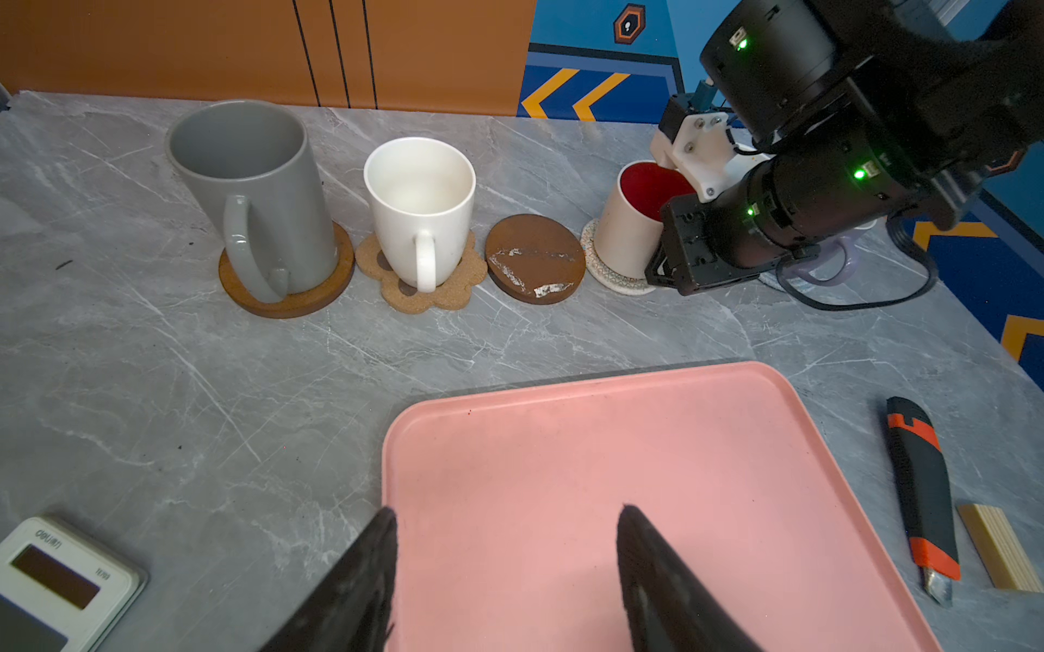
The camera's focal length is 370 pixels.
**Question:** Which object has the greater depth, the white woven coaster at 614,280 or the grey cup at 253,185? Tell me briefly.
**Answer:** The white woven coaster.

**Question:** In the real world, how wide is the bare brown disc at 534,259? Tell me briefly.
**Answer:** Maybe 108 mm.

**Question:** Quick one: depth of the utility knife at 920,491? Tell me briefly.
**Answer:** Its depth is about 319 mm.

**Question:** Between the bare brown disc at 534,259 and the brown disc coaster at 304,300, what's closest to the camera? Tell me briefly.
**Answer:** The brown disc coaster is nearer.

